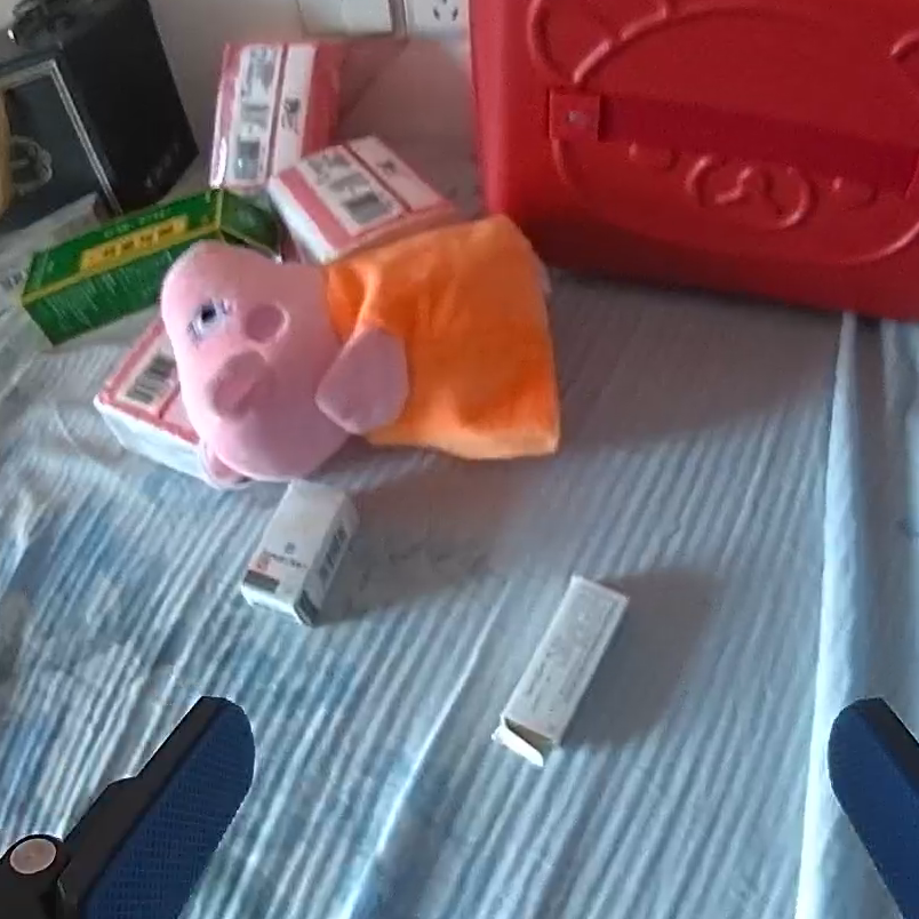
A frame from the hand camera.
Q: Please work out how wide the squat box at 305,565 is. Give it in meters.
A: Close to 0.038 meters.
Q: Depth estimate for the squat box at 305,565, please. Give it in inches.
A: Close to 11.6 inches.
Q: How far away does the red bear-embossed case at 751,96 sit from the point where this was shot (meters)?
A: Around 0.277 meters.
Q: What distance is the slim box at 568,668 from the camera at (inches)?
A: Roughly 11.2 inches from the viewpoint.
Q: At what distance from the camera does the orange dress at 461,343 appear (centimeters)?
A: About 29.5 centimeters.
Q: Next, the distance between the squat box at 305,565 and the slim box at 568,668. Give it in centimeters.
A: It comes to 12.1 centimeters.
